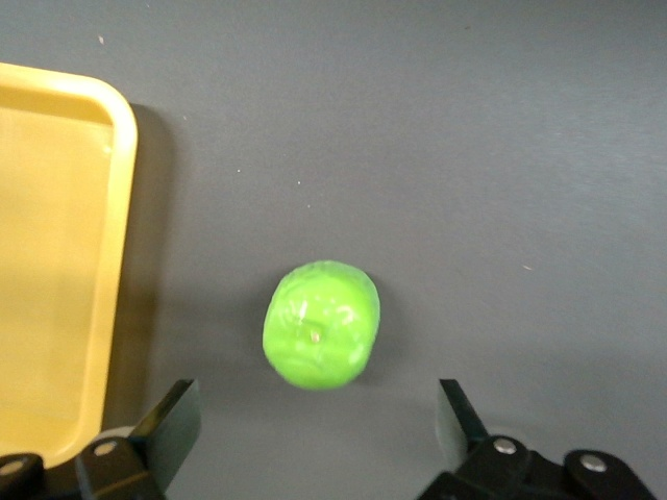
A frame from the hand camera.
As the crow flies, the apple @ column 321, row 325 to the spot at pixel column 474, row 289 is 11.9 cm.
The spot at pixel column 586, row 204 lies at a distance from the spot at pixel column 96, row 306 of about 33.1 cm.
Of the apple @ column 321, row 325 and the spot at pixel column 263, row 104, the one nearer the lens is the apple @ column 321, row 325.
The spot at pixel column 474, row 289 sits 27.6 cm from the camera.
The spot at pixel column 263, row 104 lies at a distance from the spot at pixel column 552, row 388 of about 28.0 cm.
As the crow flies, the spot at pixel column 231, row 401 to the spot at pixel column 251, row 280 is 9.0 cm.
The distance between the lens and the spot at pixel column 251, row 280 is 28.5 cm.
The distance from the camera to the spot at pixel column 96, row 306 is 26.2 cm.
